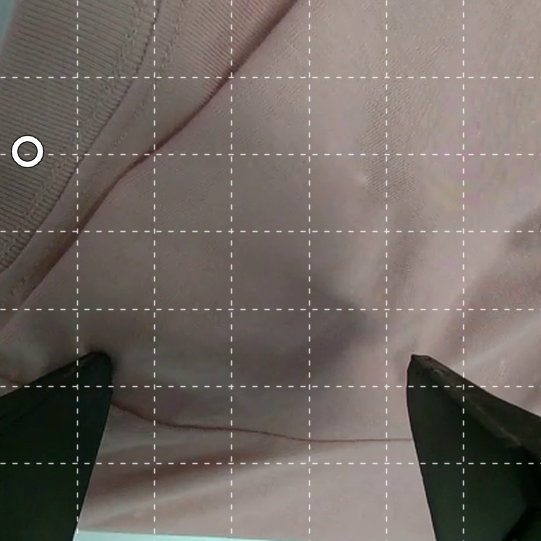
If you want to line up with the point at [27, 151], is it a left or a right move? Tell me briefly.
left

